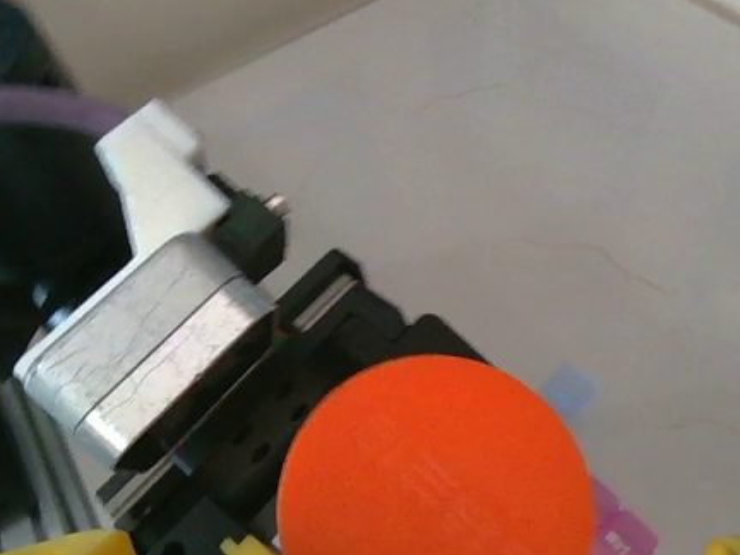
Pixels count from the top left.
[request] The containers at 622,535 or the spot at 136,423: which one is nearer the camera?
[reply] the spot at 136,423
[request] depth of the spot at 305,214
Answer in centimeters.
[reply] 59.1 centimeters
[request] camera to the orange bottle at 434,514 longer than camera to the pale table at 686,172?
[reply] no
